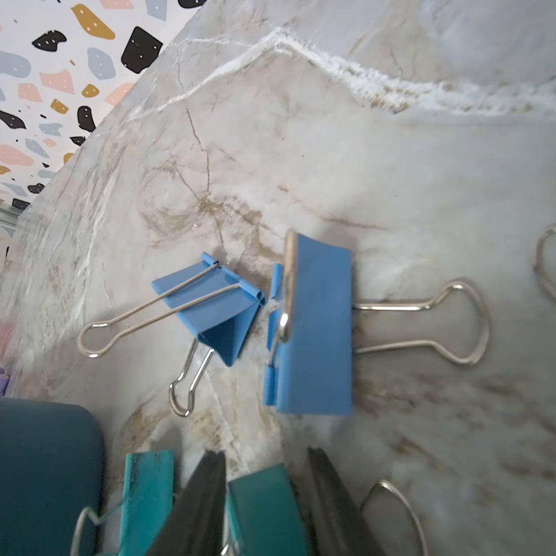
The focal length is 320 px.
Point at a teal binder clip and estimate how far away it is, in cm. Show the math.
Location: (266, 539)
Endpoints: (229, 533), (300, 515)
Size in the image = sqrt((300 - 229)^2 + (533 - 515)^2) = 73 px
True size: about 2.2 cm
Depth = focal length * true size / size in the image = 320 * 2.2 / 73 = 9.6 cm
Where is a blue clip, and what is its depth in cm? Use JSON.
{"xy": [311, 359], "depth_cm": 9.3}
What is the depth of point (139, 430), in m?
0.175
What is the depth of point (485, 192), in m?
0.091
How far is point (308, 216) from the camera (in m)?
0.133
